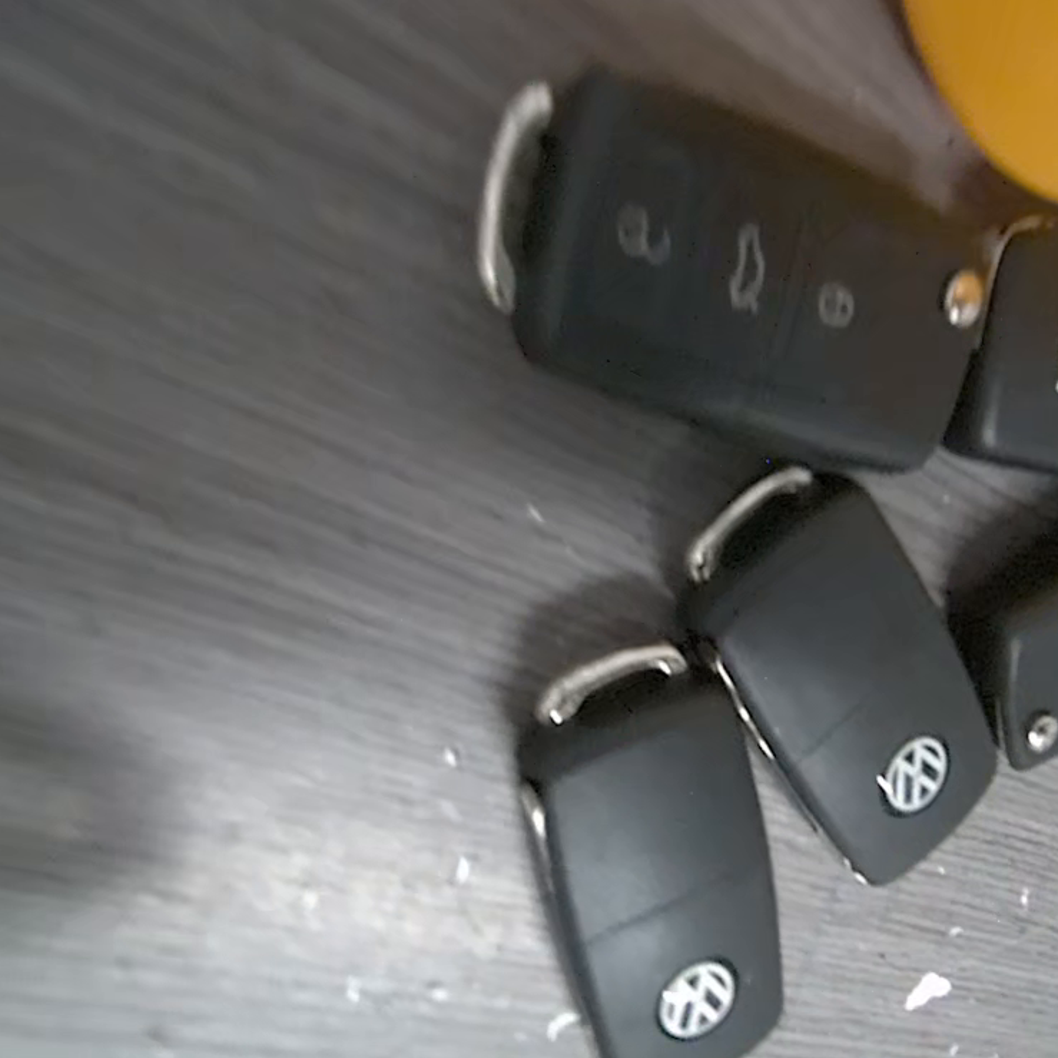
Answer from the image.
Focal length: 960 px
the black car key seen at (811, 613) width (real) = 0.033 metres.
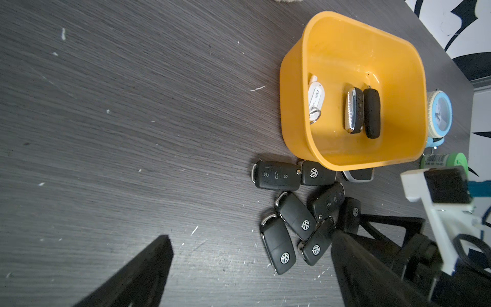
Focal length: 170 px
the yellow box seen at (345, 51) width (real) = 0.168 metres.
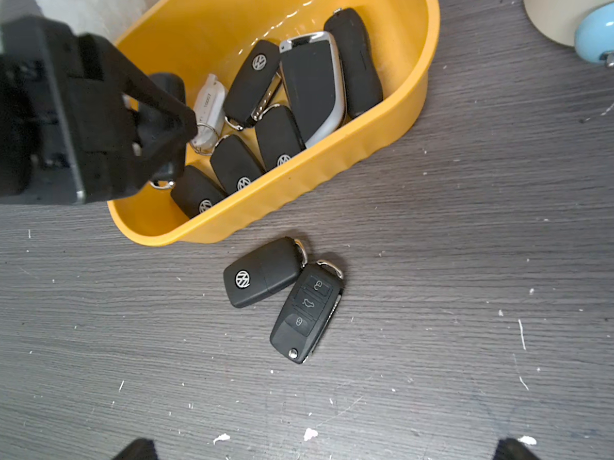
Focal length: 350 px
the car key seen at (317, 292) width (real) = 0.034 metres.
